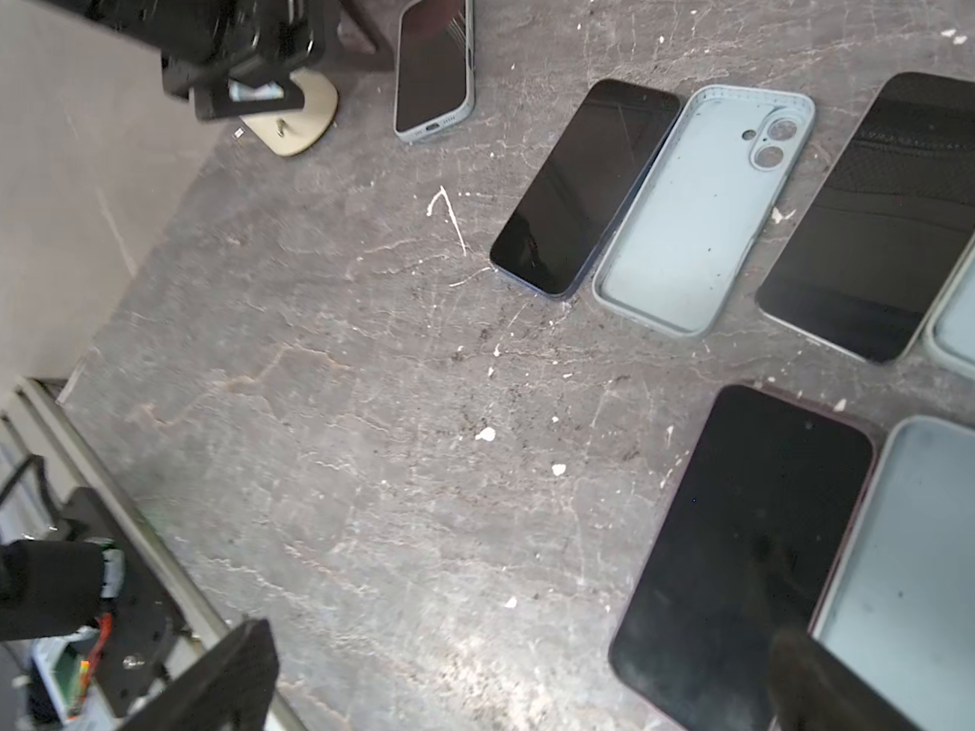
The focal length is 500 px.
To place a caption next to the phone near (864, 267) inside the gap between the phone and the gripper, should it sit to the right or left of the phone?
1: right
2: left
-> 2
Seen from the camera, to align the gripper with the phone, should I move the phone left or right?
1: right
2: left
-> 2
